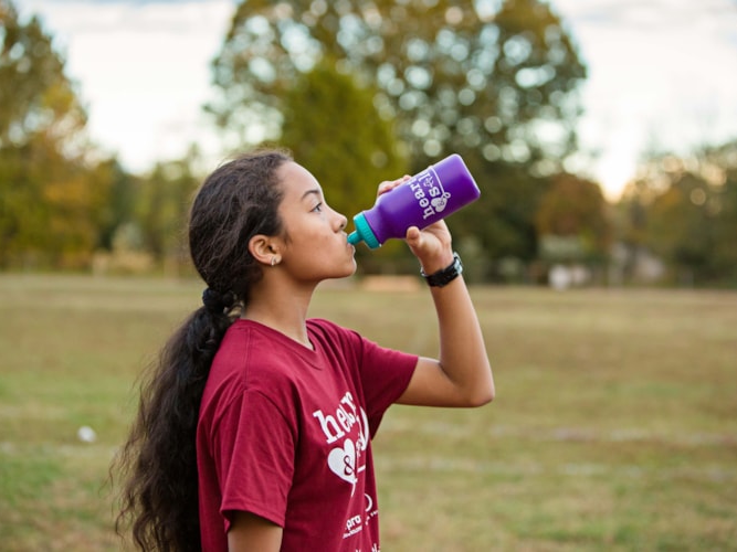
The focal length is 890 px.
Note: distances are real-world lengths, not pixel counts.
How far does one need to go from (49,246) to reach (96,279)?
779 centimetres

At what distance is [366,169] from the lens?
124 ft

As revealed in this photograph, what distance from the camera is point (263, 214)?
2.09 m

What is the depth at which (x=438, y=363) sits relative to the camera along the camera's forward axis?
250cm

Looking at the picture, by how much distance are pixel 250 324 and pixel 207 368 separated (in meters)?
0.15

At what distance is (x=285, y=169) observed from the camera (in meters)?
2.16

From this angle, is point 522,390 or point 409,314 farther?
point 409,314

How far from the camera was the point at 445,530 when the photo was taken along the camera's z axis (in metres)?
5.17

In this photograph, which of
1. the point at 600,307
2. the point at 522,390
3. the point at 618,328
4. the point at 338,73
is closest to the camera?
the point at 522,390

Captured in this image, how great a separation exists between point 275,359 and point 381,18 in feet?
143

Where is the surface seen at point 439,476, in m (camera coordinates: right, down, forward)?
(0.51, 1.44, 6.40)

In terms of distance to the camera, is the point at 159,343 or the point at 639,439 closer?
the point at 159,343

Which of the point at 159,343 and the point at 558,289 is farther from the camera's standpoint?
the point at 558,289

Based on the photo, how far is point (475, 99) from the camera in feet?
149

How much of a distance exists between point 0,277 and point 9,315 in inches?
901

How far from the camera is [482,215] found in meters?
45.8

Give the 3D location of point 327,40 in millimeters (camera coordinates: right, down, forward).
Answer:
(-1990, -11486, 43509)

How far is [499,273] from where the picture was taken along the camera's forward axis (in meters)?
45.3

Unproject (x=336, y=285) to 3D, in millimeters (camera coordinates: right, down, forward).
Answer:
(-1426, 418, 39788)

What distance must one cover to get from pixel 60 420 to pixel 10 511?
9.35 ft

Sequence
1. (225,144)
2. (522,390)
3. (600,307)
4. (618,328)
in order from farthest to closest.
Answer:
(225,144) → (600,307) → (618,328) → (522,390)

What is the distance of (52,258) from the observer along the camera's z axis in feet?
162

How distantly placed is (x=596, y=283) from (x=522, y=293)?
37.7ft
